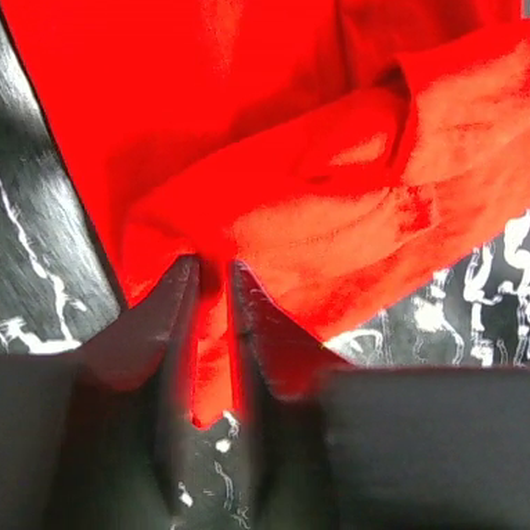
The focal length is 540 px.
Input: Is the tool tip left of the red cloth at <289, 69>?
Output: yes
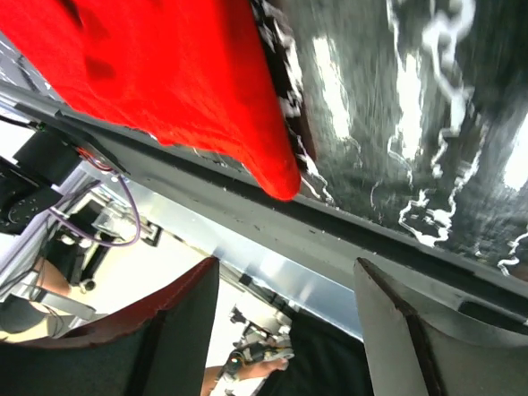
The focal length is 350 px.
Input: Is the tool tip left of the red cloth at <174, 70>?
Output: no
